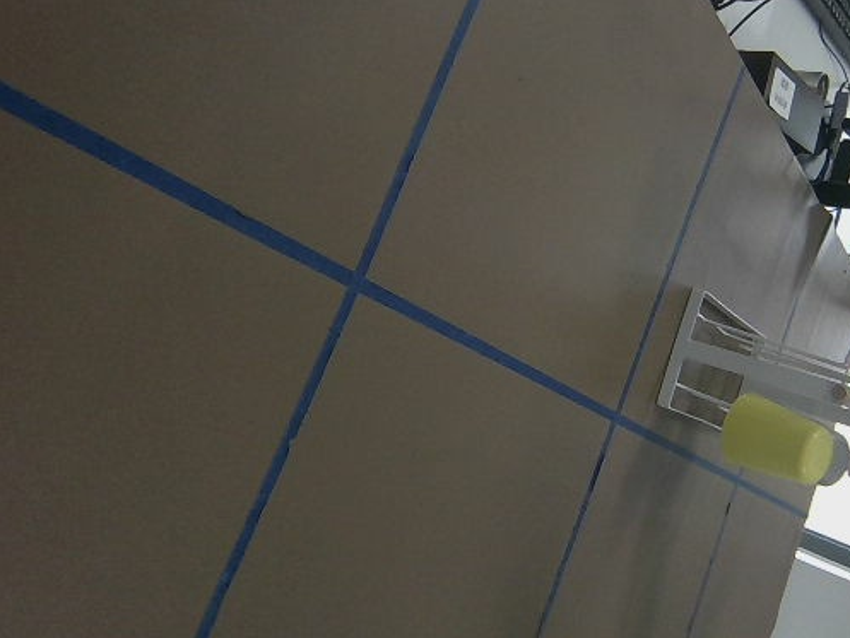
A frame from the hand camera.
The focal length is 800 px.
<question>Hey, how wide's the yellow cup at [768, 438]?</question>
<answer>roughly 0.07 metres</answer>
